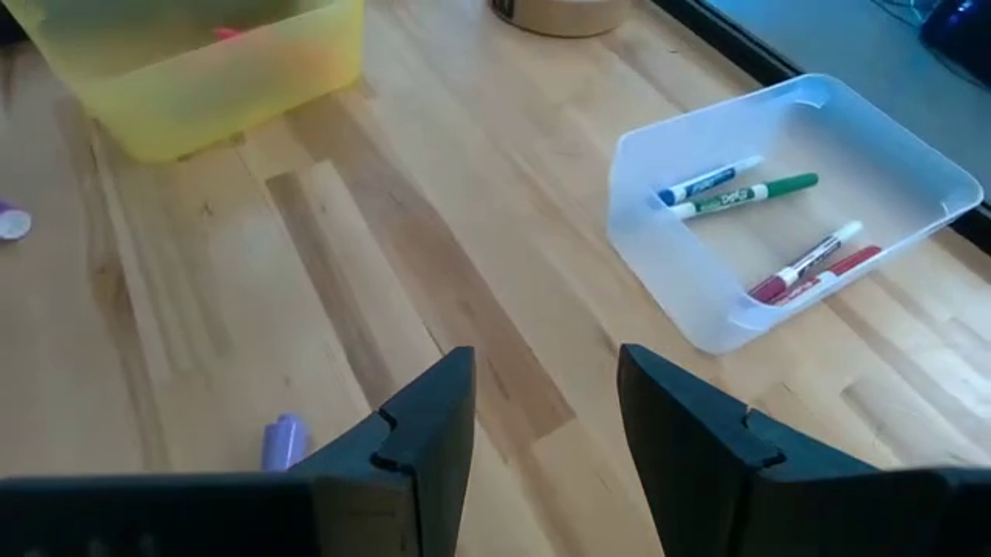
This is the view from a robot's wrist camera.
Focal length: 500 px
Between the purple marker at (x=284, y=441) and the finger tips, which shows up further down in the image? In the image, the purple marker at (x=284, y=441) appears further down.
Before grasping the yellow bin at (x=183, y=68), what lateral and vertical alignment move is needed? Move 19.9cm left and 6.9cm up.
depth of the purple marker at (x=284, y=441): Depth: 22.0cm.
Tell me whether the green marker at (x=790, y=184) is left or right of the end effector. My answer: right.
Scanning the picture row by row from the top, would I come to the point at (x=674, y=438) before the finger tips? No.
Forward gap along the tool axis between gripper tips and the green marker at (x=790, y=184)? About 25.2cm.
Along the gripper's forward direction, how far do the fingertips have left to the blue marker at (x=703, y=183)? Estimated 24.6cm.
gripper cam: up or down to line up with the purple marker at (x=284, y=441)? Looks like down.
